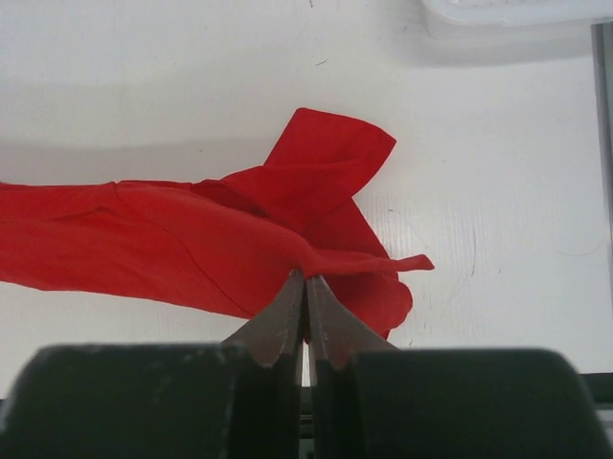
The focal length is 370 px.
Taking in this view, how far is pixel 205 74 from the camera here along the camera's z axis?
40.3 cm

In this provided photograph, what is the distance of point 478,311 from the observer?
38.6 centimetres

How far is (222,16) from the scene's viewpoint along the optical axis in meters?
0.40

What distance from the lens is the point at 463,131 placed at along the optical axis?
389mm

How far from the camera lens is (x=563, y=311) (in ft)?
1.26

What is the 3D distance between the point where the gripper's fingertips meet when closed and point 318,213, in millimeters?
237

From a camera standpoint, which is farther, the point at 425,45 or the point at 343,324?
the point at 425,45

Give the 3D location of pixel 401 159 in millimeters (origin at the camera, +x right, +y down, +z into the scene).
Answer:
(99, -79, 392)

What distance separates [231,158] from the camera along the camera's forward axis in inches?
15.70

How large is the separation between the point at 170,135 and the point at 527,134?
0.38 metres

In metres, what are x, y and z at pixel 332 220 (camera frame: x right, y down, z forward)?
(0.026, -0.014, 0.385)

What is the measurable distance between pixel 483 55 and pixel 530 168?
12.9 cm

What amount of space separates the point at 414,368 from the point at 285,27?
438 mm

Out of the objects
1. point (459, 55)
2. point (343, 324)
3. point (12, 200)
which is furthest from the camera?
point (459, 55)

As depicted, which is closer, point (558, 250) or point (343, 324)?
point (343, 324)

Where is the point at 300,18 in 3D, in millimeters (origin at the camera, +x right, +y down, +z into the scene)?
(-8, -233, 400)

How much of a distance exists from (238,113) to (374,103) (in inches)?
5.67

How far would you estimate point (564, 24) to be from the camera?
0.39m

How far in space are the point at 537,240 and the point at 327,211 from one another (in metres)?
0.22

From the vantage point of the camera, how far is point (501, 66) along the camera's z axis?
38.9cm

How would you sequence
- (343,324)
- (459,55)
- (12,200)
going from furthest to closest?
(459,55)
(12,200)
(343,324)

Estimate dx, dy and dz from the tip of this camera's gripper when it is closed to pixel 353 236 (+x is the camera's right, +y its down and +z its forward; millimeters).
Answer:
(49, -15, 234)

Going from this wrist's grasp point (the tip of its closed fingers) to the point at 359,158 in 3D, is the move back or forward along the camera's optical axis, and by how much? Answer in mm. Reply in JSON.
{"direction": "forward", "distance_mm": 233}

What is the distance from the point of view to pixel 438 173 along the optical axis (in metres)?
0.39

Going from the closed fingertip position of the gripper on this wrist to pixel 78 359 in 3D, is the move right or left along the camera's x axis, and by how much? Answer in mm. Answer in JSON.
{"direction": "left", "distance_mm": 19}

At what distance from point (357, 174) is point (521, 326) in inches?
9.13
